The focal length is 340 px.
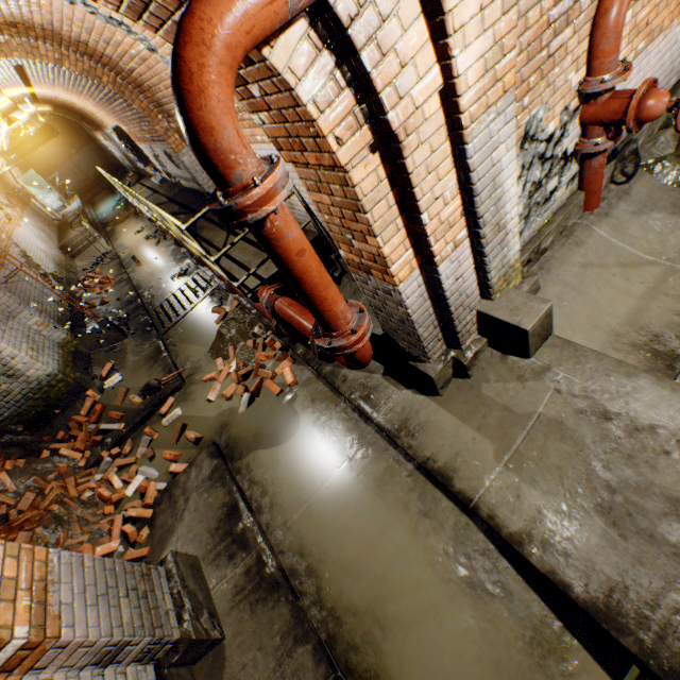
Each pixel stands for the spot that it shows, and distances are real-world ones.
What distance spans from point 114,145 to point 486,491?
20.8 m

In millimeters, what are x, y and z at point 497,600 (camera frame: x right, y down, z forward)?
(1234, 2041, 2660)

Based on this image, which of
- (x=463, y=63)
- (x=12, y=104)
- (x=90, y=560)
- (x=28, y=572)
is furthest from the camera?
(x=12, y=104)

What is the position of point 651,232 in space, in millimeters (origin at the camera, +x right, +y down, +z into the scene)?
(3106, -1074, 3387)

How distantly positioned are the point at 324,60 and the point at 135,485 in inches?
218

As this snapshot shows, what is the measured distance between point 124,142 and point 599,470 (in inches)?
563

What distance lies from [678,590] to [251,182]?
3404 millimetres

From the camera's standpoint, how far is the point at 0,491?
474 cm

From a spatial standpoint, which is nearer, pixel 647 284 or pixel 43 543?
pixel 647 284

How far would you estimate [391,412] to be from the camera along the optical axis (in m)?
3.74

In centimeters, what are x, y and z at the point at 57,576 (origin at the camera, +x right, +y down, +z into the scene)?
(-200, 168, 242)

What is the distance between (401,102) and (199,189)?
8944 mm

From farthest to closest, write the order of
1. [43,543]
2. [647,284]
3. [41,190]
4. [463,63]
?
[41,190], [43,543], [647,284], [463,63]

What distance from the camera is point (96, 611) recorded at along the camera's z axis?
2.43 metres

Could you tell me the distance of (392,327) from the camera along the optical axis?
11.2 feet

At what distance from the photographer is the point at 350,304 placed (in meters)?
2.25

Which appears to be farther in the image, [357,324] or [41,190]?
[41,190]

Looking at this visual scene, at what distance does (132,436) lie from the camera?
570 cm

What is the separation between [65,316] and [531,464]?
10050 mm

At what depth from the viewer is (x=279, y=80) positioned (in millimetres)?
1583

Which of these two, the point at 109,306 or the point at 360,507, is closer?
the point at 360,507

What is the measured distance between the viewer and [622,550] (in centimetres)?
233

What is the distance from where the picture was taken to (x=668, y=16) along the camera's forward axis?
3172 mm
